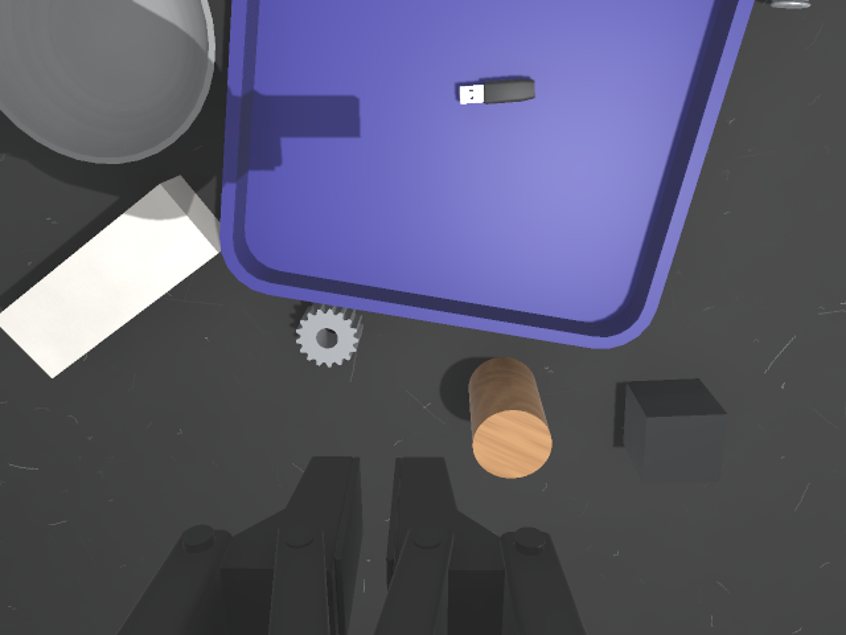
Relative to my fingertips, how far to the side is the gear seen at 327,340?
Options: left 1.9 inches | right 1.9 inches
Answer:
left 1.9 inches
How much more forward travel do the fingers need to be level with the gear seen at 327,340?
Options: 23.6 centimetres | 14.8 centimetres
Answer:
23.6 centimetres
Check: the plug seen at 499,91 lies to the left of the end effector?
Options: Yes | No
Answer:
No
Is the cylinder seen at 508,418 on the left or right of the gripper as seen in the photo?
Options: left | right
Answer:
right
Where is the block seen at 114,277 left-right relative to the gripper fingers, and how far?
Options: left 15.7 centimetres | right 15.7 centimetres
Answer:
left 15.7 centimetres
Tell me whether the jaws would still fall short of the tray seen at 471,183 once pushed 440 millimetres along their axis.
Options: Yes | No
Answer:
No
